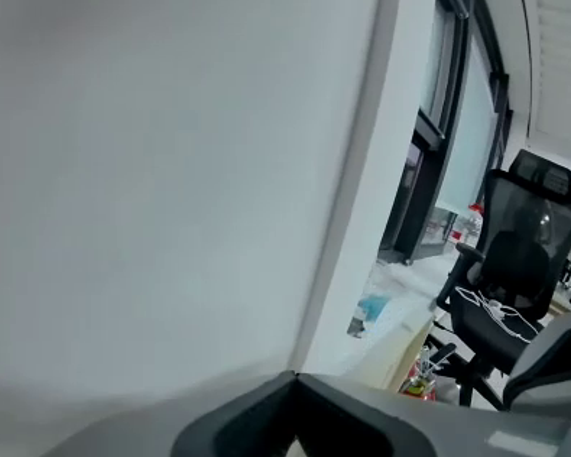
- Pixel x=314, y=227 closer than pixel x=447, y=236?
= Yes.
- Need depth of pixel x=155, y=256 from the camera. (in centimeters) Just the number.
= 14.9
- whats closer to the camera pixel x=132, y=180 or pixel x=220, y=220
= pixel x=132, y=180
- Which one is deeper in the image, pixel x=334, y=242 or pixel x=135, y=353?
= pixel x=334, y=242
- Any idea how far pixel x=132, y=180 is from pixel x=155, y=256? (in centimeters) Just the number.
= 5.7
- Find the real distance, not the image one, between pixel x=220, y=220 and pixel x=447, y=236. (in centimeters) Just the number.
= 221.3
